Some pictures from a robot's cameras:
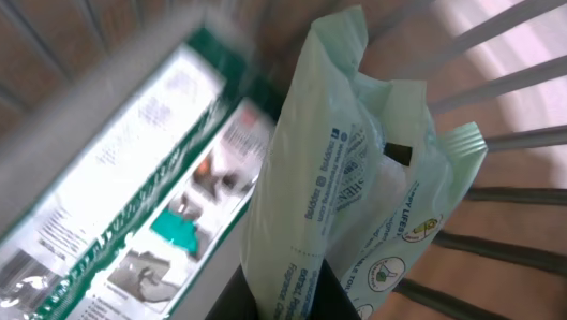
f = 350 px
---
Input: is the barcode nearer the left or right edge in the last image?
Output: Left.
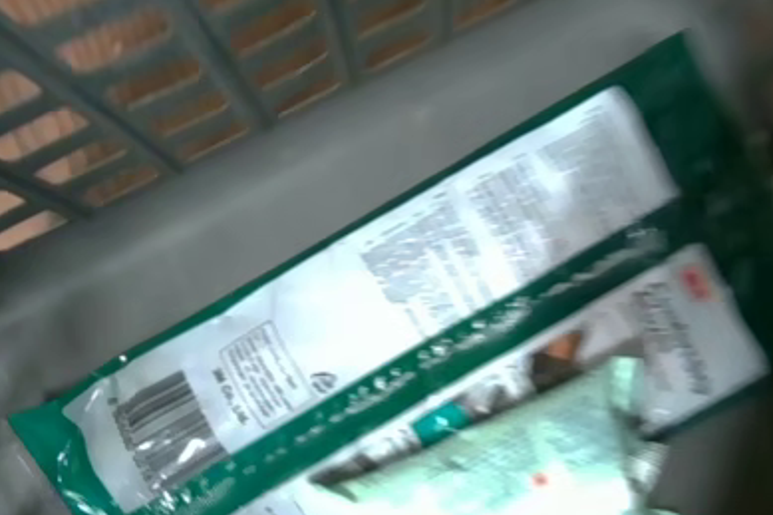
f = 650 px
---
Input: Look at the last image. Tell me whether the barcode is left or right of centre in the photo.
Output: Left.
